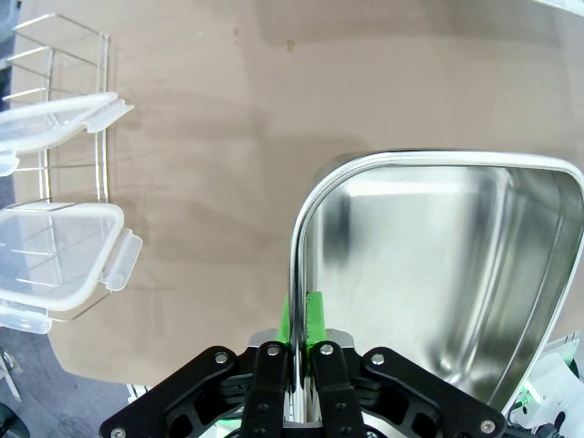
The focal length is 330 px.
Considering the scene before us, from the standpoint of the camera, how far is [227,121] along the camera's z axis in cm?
32.5

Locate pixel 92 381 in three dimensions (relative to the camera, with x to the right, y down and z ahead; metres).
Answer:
(-1.064, 0.862, 1.401)

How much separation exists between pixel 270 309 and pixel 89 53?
0.372 metres

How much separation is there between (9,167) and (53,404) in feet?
7.139

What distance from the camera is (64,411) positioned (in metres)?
1.456

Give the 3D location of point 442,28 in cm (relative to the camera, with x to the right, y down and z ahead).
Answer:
(17.2, -21.9, 30.5)

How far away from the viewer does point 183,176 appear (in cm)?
33.5

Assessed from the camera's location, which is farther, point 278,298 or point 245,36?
point 278,298

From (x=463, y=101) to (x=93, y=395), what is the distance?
6.624ft

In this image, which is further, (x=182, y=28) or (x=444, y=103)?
(x=444, y=103)

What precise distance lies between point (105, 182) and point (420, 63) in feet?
1.228

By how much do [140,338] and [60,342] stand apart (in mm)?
148

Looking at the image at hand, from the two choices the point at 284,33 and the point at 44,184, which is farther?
the point at 44,184

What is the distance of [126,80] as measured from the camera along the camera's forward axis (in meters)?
0.312

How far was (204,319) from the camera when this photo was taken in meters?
0.369

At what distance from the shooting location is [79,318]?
0.370 metres

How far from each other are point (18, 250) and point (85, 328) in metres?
0.154

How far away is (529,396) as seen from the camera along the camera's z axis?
1.742 feet

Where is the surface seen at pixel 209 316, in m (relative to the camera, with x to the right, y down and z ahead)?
(-0.095, 0.111, 0.368)

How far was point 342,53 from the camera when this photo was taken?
0.312 metres

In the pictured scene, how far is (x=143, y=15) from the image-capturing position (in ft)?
0.973
